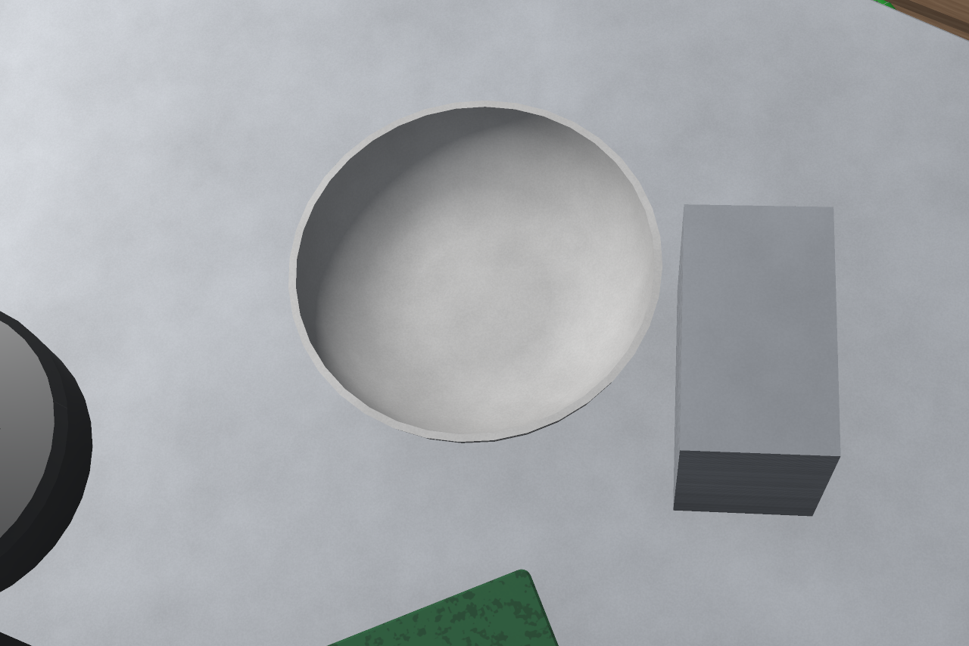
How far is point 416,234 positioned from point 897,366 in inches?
8.04

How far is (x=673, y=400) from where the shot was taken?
1.828ft

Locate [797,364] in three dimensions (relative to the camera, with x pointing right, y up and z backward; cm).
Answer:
(10.7, -1.4, -47.6)

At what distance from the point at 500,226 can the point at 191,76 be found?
0.166m

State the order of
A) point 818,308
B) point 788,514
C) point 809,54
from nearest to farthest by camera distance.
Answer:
1. point 818,308
2. point 788,514
3. point 809,54

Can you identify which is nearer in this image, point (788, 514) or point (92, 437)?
point (788, 514)

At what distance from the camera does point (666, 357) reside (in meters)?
0.564

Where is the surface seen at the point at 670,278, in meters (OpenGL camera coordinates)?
(0.077, 0.018, -0.578)

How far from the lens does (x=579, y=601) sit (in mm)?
530

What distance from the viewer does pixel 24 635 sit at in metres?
0.546

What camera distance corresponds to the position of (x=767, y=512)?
53.3cm

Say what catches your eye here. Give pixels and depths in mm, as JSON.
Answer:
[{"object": "bowl", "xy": [475, 271], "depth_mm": 583}]

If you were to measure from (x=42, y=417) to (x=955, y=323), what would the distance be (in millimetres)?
363

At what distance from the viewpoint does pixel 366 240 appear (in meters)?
0.584

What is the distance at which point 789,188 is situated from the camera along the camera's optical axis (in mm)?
588

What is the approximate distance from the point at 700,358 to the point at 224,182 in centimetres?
24.4

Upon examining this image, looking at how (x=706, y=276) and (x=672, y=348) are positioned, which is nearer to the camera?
(x=706, y=276)

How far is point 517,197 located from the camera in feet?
1.936
